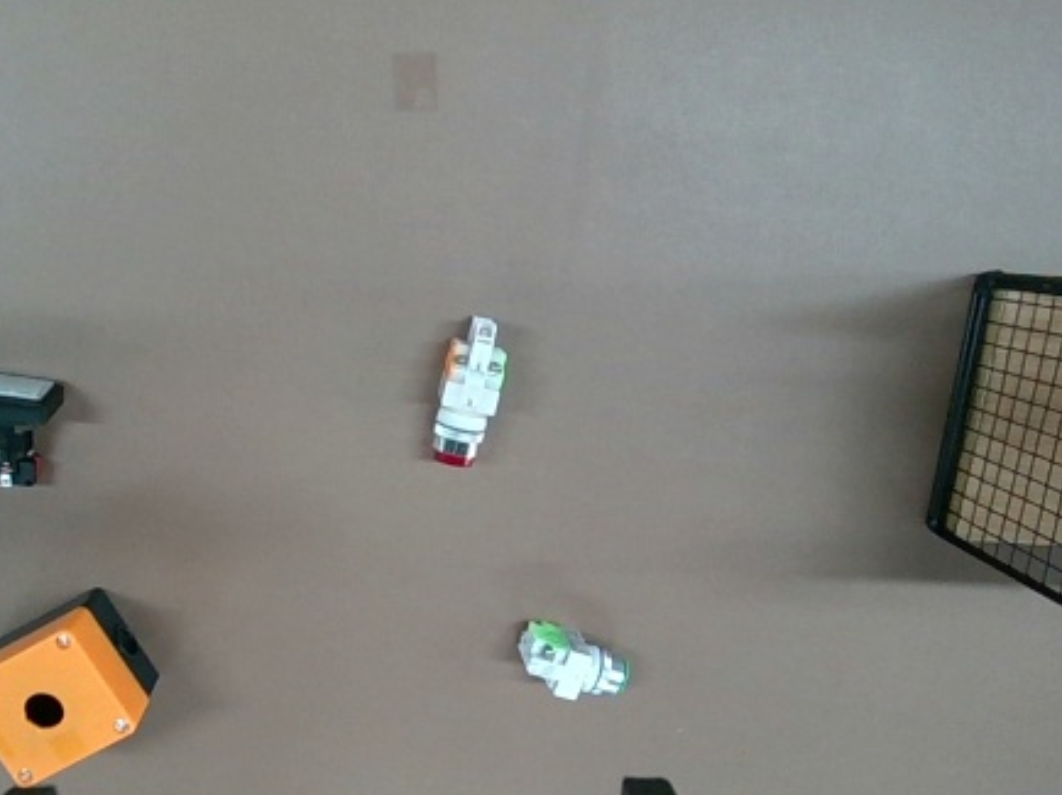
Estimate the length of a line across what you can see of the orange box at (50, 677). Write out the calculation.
Real span ≈ 8.1 cm
Edges: (23, 626), (92, 753)
Apparent span = sqrt((92 - 23)^2 + (753 - 626)^2) = 145 px
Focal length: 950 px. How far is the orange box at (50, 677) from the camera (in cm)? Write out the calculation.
Distance from the camera = focal length * real span / apparent span = 950 * 8.1 / 145 = 53.1 cm
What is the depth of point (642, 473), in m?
0.563
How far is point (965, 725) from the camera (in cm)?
61.1
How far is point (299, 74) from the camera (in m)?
0.504
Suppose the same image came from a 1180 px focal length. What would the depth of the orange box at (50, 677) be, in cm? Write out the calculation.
Distance from the camera = focal length * real span / apparent span = 1180 * 8.1 / 145 = 65.9 cm
